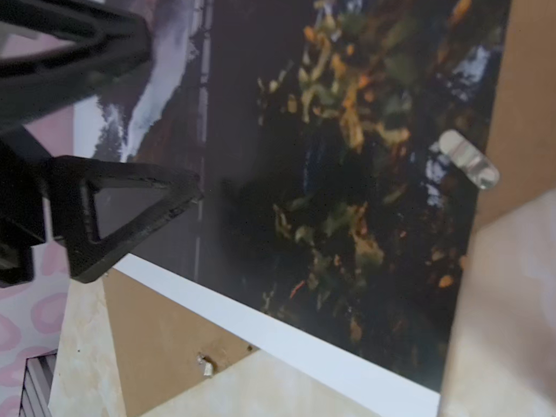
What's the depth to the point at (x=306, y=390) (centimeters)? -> 16.5 cm
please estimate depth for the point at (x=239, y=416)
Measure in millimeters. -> 198 mm
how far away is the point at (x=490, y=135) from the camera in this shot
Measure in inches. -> 4.6 in
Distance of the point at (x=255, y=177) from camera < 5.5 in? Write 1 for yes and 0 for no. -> 0
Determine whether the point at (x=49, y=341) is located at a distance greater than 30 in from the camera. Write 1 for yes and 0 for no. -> 0
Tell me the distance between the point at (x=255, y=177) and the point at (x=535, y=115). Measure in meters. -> 0.129 m
